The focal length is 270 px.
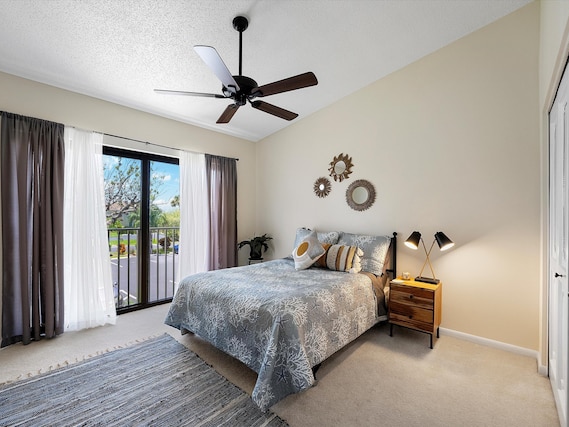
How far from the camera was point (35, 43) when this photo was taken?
231 centimetres

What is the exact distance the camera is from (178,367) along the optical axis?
7.41 ft

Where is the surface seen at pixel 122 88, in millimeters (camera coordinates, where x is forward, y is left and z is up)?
(3057, 1880, 1448)

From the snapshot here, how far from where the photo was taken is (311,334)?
202 cm

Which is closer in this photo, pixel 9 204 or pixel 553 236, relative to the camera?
pixel 553 236

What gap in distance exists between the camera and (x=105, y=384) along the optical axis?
202cm

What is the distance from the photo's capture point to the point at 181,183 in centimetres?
393

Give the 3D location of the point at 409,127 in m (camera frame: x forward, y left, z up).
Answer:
(3.24, -1.50, 1.04)

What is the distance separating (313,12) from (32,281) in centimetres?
374

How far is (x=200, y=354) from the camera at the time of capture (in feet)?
8.13

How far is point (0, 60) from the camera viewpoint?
2.44 meters

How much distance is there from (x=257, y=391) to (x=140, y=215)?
2907 millimetres

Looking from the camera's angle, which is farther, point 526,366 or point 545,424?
point 526,366

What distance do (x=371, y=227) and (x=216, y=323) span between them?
227 centimetres

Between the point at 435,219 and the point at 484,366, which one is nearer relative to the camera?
the point at 484,366

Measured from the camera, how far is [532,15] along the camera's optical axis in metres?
2.50

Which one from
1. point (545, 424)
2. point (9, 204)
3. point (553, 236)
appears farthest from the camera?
point (9, 204)

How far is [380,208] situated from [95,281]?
357 cm

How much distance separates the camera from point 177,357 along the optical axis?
2.42m

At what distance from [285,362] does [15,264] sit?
2.78m

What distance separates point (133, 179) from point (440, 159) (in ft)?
12.8

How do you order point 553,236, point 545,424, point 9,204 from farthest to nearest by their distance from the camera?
point 9,204
point 553,236
point 545,424

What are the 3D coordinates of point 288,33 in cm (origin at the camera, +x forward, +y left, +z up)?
(256, -4, 173)
